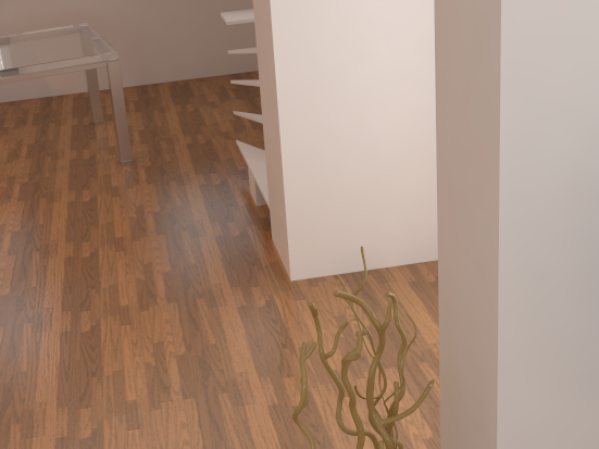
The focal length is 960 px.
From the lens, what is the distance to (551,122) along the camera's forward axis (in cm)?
181

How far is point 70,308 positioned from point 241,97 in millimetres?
3410

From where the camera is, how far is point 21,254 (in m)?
5.06

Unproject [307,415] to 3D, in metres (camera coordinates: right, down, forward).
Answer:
(0.02, 0.70, 3.62)

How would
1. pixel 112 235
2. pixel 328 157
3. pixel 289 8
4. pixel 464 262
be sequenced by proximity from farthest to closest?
pixel 112 235
pixel 328 157
pixel 289 8
pixel 464 262

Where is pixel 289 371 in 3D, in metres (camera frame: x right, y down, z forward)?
(-0.04, 0.58, 3.90)

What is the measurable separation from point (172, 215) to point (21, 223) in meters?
0.89

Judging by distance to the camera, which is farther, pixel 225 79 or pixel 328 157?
pixel 225 79

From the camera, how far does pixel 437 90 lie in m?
2.10

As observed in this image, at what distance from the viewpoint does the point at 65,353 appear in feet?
13.5

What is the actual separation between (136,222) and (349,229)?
1.40 meters

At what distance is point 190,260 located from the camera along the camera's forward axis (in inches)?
192

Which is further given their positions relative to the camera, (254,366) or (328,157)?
(328,157)

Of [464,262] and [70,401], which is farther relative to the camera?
[70,401]

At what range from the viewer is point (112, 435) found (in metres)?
3.56

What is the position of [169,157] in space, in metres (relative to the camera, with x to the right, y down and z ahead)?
(-0.87, -0.45, 6.35)

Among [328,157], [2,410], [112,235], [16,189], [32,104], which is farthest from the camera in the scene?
[32,104]

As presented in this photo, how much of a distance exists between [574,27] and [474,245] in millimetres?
495

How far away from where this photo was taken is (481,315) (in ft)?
6.71

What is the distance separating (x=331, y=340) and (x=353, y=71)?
3.87 feet

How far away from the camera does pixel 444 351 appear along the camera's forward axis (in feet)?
7.68

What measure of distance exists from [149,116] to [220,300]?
3.08 meters

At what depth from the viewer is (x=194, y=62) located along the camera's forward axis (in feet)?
26.6
